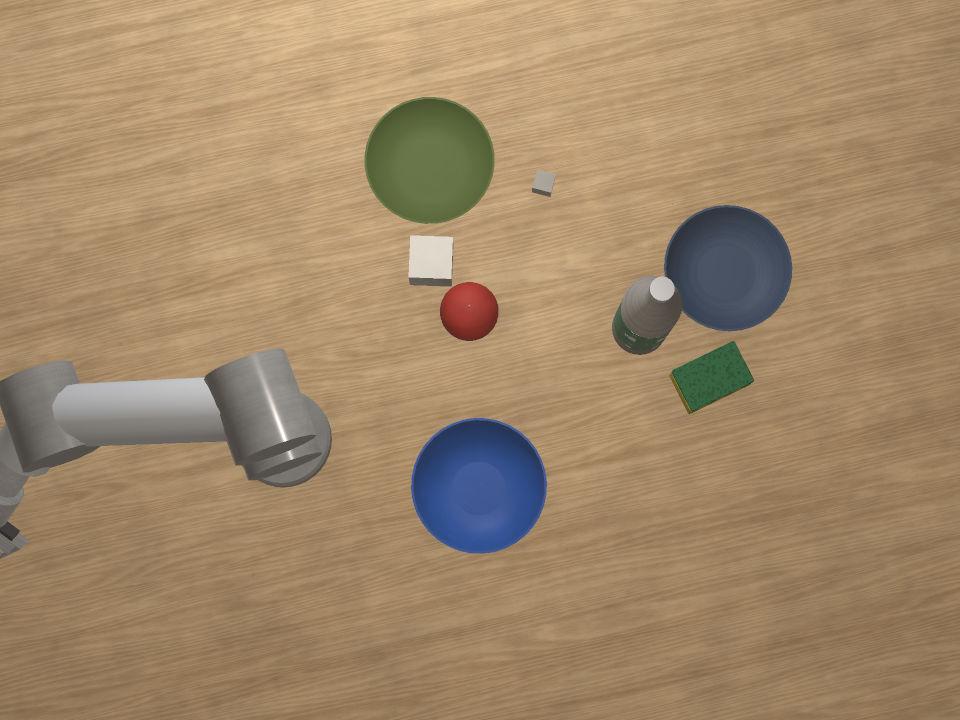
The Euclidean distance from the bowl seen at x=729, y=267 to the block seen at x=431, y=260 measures 0.4 m.
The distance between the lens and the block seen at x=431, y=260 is 2.5 m.
